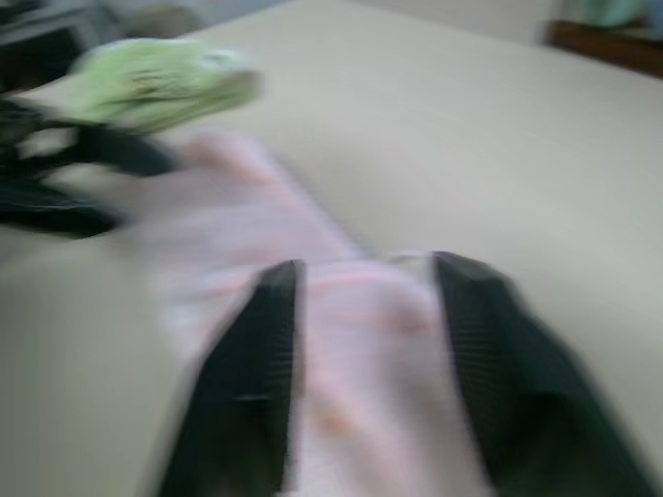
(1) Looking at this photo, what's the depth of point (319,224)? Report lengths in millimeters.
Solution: 248 millimeters.
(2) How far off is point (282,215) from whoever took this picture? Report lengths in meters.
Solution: 0.260 meters.
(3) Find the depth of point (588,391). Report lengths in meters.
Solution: 0.062 meters.
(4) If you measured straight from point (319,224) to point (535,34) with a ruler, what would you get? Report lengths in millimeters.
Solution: 369 millimeters.
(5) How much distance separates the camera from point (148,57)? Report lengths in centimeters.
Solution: 41.6 centimeters.
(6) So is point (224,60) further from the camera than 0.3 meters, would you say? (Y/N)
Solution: Y.
